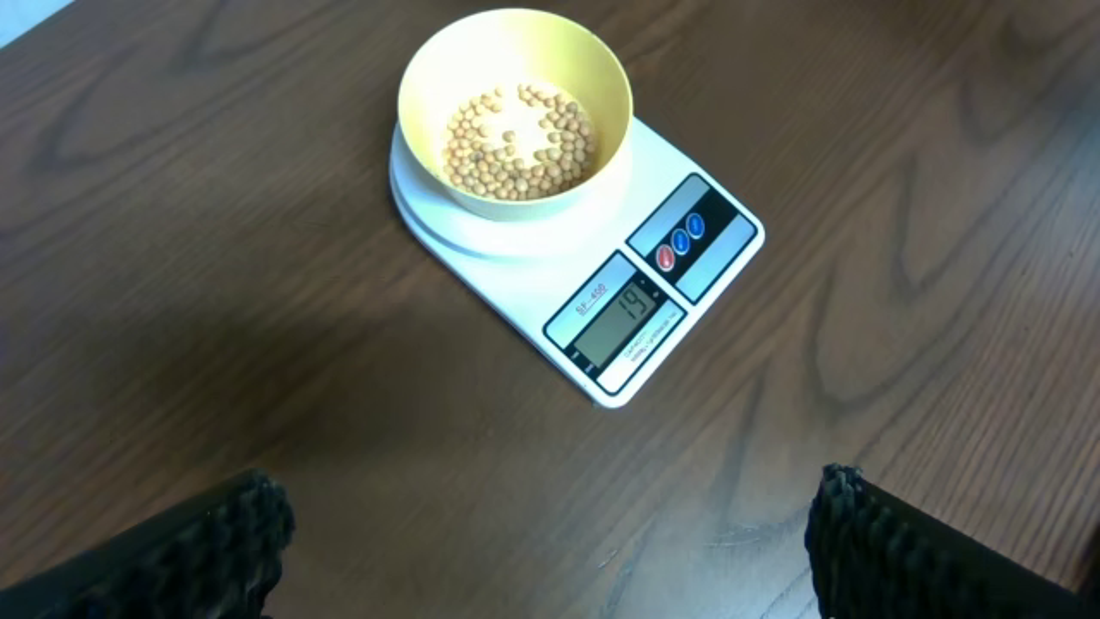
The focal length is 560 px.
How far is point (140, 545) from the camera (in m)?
0.064
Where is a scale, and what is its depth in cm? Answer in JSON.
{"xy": [605, 275], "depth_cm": 32.0}
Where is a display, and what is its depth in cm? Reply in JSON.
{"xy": [631, 306], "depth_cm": 31.8}
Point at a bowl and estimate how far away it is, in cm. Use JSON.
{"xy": [509, 45], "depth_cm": 31.5}
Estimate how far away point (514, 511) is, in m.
0.296
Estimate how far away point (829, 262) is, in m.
0.352
